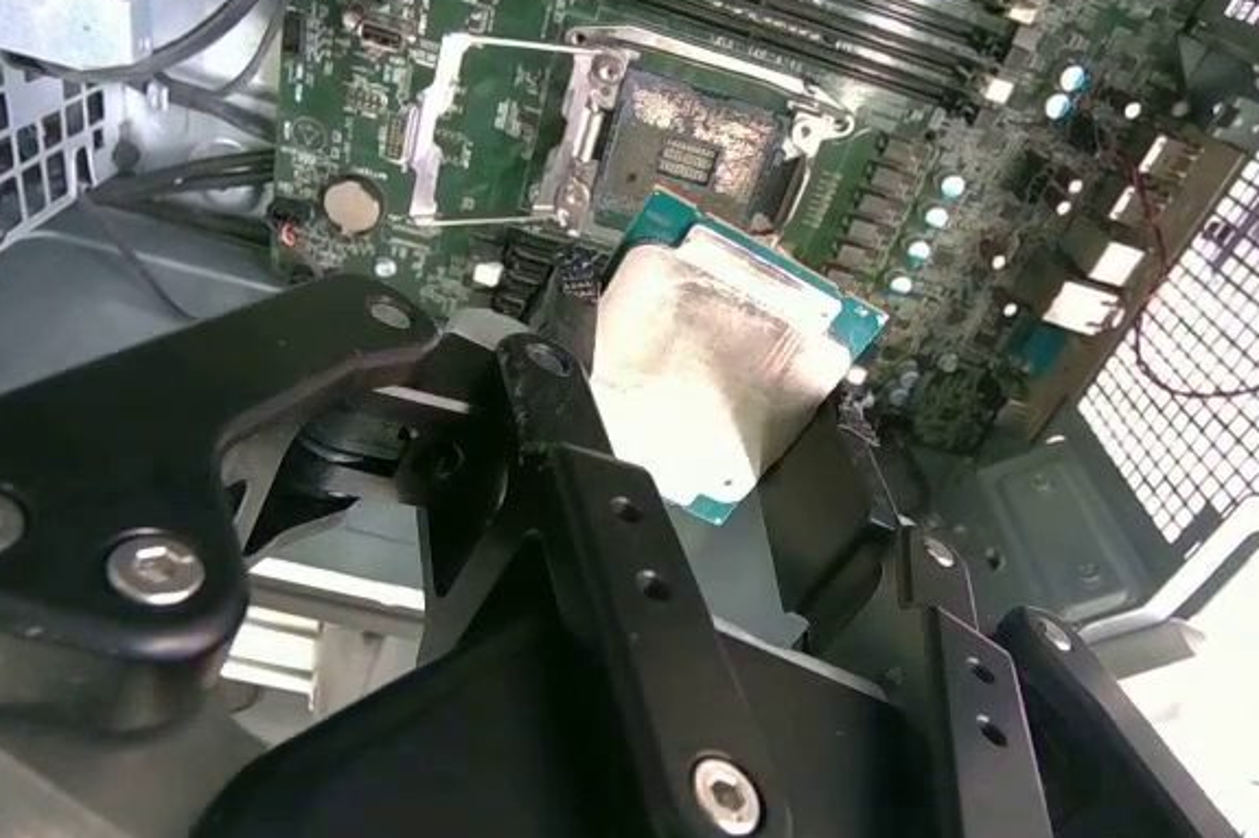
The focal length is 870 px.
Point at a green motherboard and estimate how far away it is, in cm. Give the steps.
Position in the image: (890, 84)
Edge pixels: (276, 173), (1113, 173)
Span in pixels = 1113 - 276 = 837 px
Actual span ~ 29.9 cm
Distance = focal length * actual span / span in pixels = 870 * 29.9 / 837 = 31.1 cm
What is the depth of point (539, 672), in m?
0.074
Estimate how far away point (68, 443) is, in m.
0.068
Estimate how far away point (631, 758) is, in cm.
6.4
